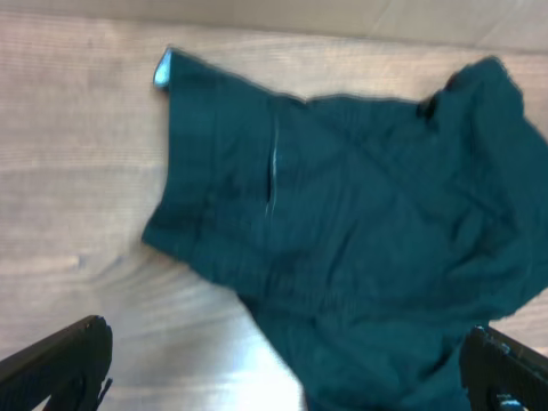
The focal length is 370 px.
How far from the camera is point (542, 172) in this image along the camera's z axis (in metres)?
0.431

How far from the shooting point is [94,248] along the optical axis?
370 millimetres

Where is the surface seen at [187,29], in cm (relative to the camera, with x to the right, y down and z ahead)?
(-9.7, -19.9, 42.2)

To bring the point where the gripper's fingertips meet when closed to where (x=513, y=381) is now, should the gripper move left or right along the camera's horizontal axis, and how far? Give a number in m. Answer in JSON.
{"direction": "right", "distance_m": 0.046}

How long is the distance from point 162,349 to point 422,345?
0.257 metres

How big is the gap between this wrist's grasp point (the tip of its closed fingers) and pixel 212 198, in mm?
267

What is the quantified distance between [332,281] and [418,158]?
0.178 metres

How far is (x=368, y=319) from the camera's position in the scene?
0.358 metres

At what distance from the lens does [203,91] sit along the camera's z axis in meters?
0.365

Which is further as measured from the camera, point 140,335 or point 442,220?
point 442,220

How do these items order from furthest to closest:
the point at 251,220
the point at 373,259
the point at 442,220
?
1. the point at 442,220
2. the point at 373,259
3. the point at 251,220

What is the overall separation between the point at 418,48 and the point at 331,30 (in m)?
0.118

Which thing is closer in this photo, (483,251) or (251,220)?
(251,220)

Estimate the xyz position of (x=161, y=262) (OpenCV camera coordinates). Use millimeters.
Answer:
(-112, 57, 376)

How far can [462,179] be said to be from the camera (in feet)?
1.390

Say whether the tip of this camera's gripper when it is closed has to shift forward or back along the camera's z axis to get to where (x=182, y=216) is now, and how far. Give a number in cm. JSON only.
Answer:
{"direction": "forward", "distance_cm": 24.8}

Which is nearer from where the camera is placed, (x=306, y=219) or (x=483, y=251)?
(x=306, y=219)

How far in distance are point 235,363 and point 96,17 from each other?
0.393 meters

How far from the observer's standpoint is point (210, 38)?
1.391 feet

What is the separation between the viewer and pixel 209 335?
37.1cm

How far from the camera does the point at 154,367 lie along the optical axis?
0.359 m

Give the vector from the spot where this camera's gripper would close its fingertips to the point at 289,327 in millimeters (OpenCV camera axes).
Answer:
(12, 84, 263)

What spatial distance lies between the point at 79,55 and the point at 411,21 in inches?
14.56

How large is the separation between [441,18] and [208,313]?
16.38 inches

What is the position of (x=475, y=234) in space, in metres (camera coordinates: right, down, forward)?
(0.226, 0.033, 0.404)

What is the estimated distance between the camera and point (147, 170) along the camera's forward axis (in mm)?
390

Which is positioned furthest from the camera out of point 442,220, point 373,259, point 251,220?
point 442,220
